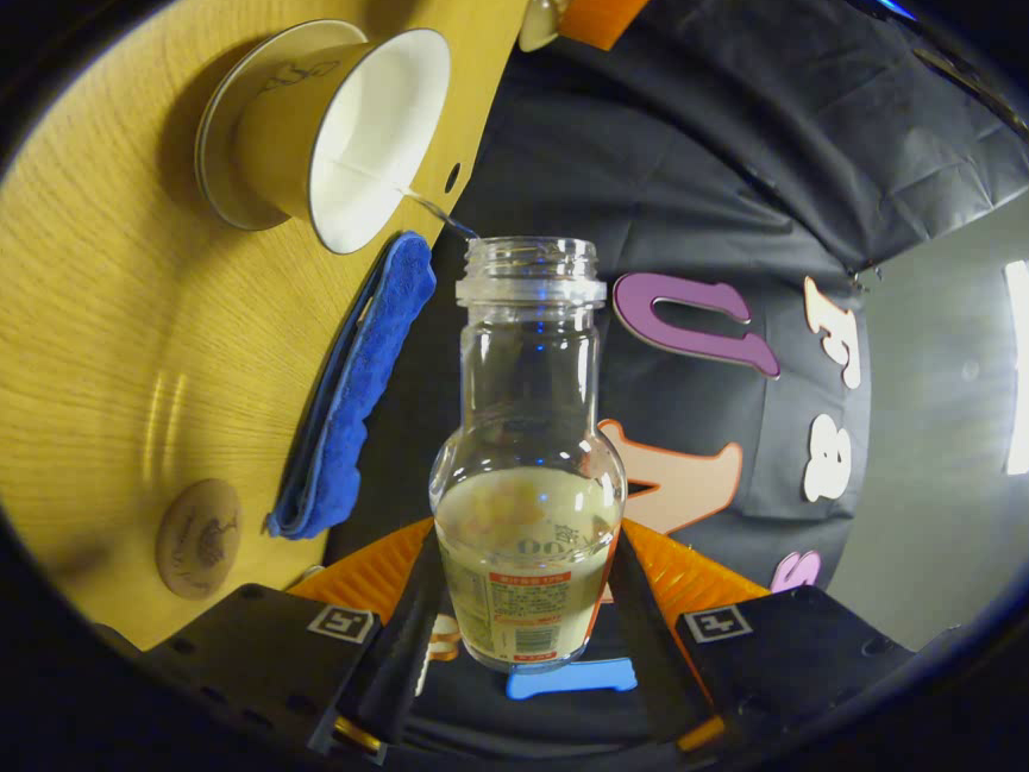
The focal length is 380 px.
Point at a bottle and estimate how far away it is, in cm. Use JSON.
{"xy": [529, 484], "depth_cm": 9.6}
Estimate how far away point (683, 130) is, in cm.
78.1
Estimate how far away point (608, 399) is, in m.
0.627
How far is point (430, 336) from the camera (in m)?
0.609
